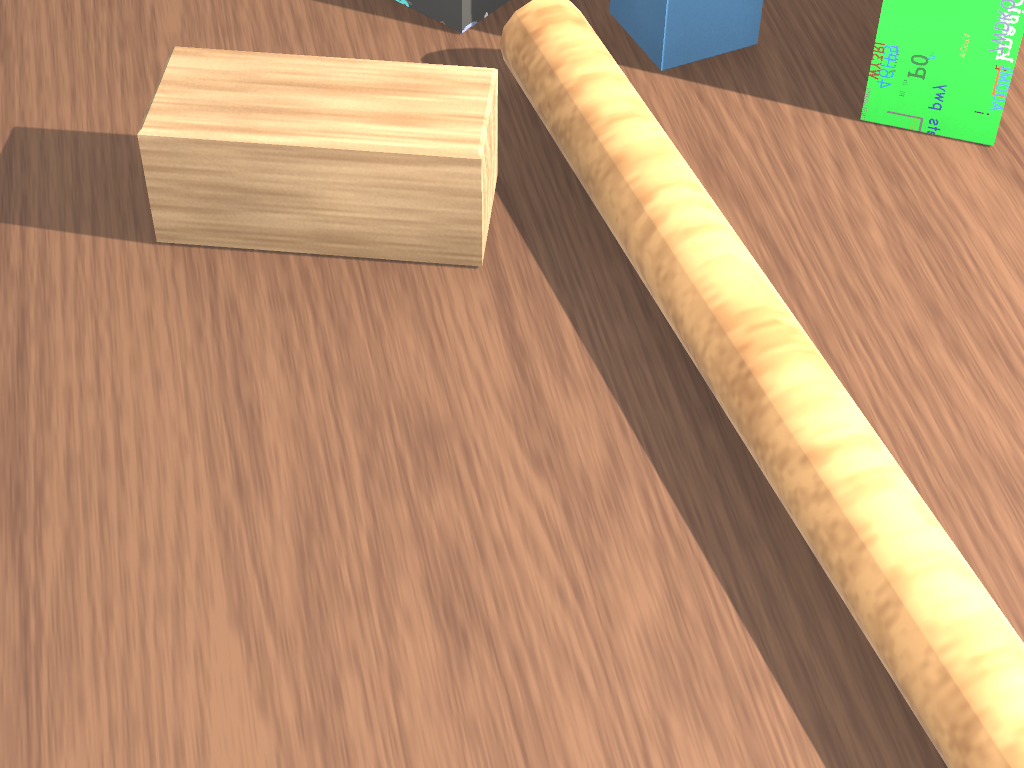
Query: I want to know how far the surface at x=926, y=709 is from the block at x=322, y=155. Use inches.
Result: 7 inches
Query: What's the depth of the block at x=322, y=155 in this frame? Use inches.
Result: 16 inches
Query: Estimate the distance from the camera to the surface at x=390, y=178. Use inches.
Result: 16 inches
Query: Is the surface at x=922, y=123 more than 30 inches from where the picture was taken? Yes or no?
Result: no
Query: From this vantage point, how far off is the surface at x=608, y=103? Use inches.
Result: 17 inches
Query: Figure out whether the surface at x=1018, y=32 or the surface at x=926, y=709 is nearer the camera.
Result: the surface at x=926, y=709
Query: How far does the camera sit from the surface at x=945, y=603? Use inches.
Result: 13 inches
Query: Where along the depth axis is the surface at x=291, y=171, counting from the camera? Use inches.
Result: 16 inches
